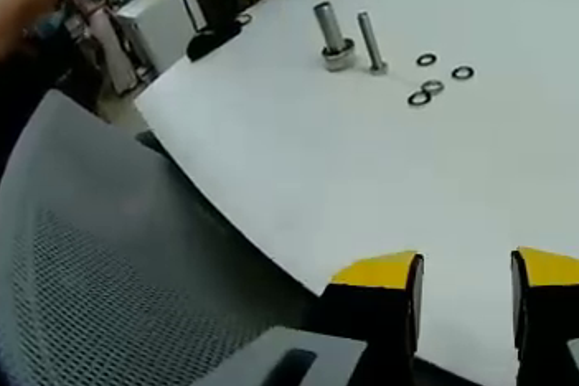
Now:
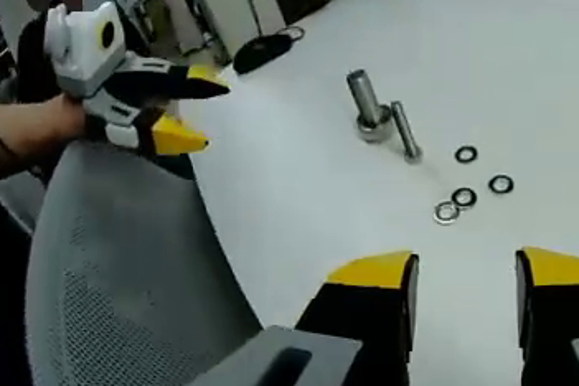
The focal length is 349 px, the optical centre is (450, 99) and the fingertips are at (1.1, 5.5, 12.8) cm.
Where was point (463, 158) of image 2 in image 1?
[424, 62]
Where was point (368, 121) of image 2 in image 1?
[333, 50]
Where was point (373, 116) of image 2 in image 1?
[337, 45]
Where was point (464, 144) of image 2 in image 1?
[423, 53]
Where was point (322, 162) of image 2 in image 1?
[291, 96]
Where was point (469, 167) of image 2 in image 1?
[431, 67]
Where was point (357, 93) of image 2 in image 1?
[323, 22]
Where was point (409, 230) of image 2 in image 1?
[384, 131]
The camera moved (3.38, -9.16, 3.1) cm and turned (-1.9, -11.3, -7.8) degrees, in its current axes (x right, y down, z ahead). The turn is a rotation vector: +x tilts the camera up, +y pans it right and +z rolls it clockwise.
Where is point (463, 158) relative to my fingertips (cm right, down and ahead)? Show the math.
Same point in image 1: (424, 62)
Lens distortion: small
Corrected for the turn = (424, 62) rotated by (1.9, 11.3, 7.8) degrees = (499, 51)
Disparity in y = 51 - 158 = -107 px
Pixels from centre = 51 - 99 = -48 px
Depth = (focal length * move down - pixels from centre * move ahead) / disparity = (349 * (-9.16) - (-48) * 3.1) / (-107) = (-3196.84 - (-148.8)) / (-107) = -3048.04 / (-107) = 28.5 cm
Right of the camera = (x - centre x) * depth / focal length = (463 - 450) * 28.5 / 349 = 1.1 cm
Down from the camera = (y - centre y) * depth / focal length = (158 - 99) * 28.5 / 349 = 4.8 cm
Offset = (right, down, depth) - fingertips = (1.1, 4.8, 28.5) - (1.1, 5.5, 12.8) = (0.0, -0.7, 15.7) cm
Would the fingertips close on that exact spot? no
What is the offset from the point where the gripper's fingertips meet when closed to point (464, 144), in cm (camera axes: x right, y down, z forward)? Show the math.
Same point in image 1: (423, 53)
Lens distortion: small
Corrected for the turn = (423, 53) rotated by (1.9, 11.3, 7.8) degrees = (499, 42)
Disparity in y = 42 - 144 = -102 px
Pixels from centre = 42 - 99 = -57 px
Depth = (focal length * move down - pixels from centre * move ahead) / disparity = (349 * (-9.16) - (-57) * 3.1) / (-102) = (-3196.84 - (-176.7)) / (-102) = -3020.14 / (-102) = 29.6 cm
Right of the camera = (x - centre x) * depth / focal length = (464 - 450) * 29.6 / 349 = 1.2 cm
Down from the camera = (y - centre y) * depth / focal length = (144 - 99) * 29.6 / 349 = 3.8 cm
Offset = (right, down, depth) - fingertips = (1.2, 3.8, 29.6) - (1.1, 5.5, 12.8) = (0.1, -1.7, 16.8) cm
Would the fingertips close on that exact spot? no
